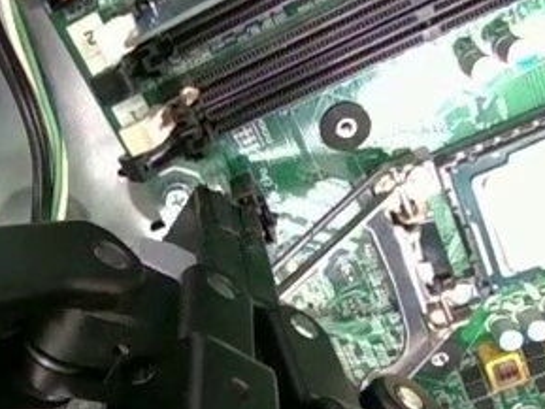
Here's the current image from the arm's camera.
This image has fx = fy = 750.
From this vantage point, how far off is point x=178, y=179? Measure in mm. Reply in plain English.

The range from the camera to point x=178, y=179 is 184 millimetres.

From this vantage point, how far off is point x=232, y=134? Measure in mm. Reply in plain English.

The range from the camera to point x=232, y=134 is 182 millimetres.

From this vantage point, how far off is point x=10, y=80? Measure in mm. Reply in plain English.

The range from the camera to point x=10, y=80 is 168 millimetres.

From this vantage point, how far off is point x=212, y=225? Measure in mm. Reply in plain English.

The range from the camera to point x=212, y=225 is 149 millimetres.

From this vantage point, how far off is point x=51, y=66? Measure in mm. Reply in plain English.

The range from the camera to point x=51, y=66 is 176 millimetres.

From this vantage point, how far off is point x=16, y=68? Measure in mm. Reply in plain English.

The range from the camera to point x=16, y=68 is 166 millimetres.

